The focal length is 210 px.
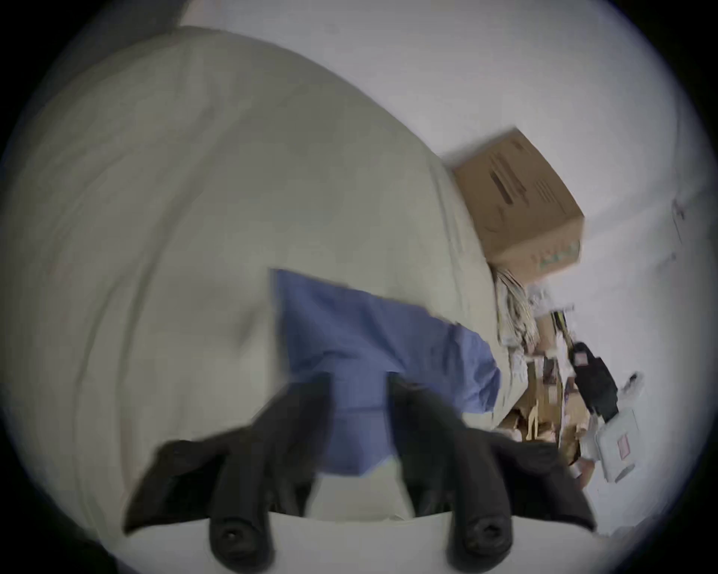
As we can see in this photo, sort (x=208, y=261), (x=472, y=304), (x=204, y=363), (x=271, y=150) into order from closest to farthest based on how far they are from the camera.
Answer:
(x=204, y=363) < (x=208, y=261) < (x=271, y=150) < (x=472, y=304)

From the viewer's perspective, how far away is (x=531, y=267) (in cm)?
83.4

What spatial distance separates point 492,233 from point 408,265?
72.4cm

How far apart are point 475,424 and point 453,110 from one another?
116.6 centimetres

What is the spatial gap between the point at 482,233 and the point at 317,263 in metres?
0.896

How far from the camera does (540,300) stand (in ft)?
3.429

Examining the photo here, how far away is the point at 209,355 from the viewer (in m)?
0.127

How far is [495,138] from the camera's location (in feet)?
2.569

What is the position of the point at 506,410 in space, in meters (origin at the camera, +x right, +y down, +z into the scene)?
(0.482, 0.402, 0.512)

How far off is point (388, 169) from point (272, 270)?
385mm

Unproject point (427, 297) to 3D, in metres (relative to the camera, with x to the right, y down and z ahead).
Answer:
(0.116, 0.015, 0.347)

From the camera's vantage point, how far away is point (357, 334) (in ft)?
0.712

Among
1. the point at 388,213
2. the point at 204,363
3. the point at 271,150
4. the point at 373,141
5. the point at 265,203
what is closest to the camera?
the point at 204,363

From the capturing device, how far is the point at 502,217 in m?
0.777

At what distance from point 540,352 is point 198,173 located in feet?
6.830

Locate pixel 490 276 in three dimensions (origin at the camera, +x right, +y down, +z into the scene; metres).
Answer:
(0.538, -0.049, 0.768)

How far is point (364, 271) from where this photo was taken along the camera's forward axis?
26.2 cm

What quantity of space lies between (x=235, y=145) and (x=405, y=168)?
0.447 meters

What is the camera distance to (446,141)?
0.857 m

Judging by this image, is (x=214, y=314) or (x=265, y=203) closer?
(x=214, y=314)

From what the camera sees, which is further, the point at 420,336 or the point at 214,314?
the point at 420,336

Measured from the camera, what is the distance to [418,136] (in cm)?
83.8

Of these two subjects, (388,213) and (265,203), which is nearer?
(265,203)
